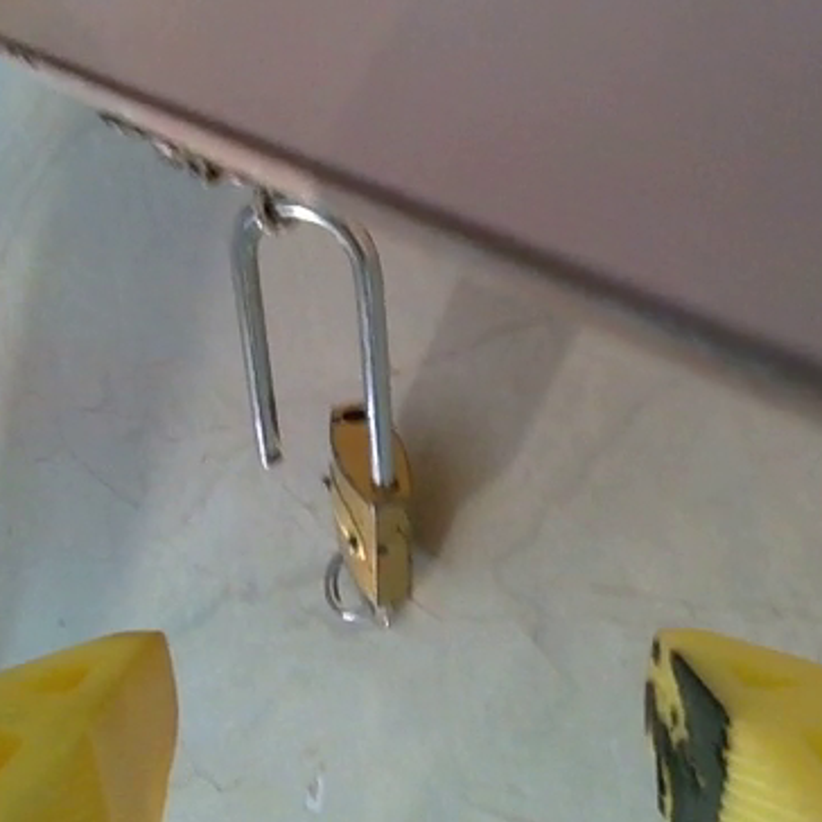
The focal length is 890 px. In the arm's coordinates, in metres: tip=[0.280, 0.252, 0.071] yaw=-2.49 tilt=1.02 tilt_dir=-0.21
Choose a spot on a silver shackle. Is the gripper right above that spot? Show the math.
Silver shackle: pixel (310, 249)
Spot straight below the gripper: (698, 639)
Gap right in the image ≈ -0.093 m
Gap up in the image ≈ 0.086 m
Image right, in the arm's axes = (cos(yaw), sin(yaw)) = (cos(-2.49), sin(-2.49)) = (-0.795, -0.606)
Image up, in the arm's axes = (-sin(yaw), cos(yaw)) = (0.606, -0.795)
Move = gap right × image right + gap up × image up = -0.093 × (-0.795, -0.606) + 0.086 × (0.606, -0.795) = (0.126, -0.012) m
Target = tip + move = (0.280, 0.252) + (0.126, -0.012) = (0.406, 0.240) m
Distance to move = √(0.126² + (-0.012)²) = 0.127 m
Lined up (within 0.02 m)? 0.127 ≥ 0.02, so no
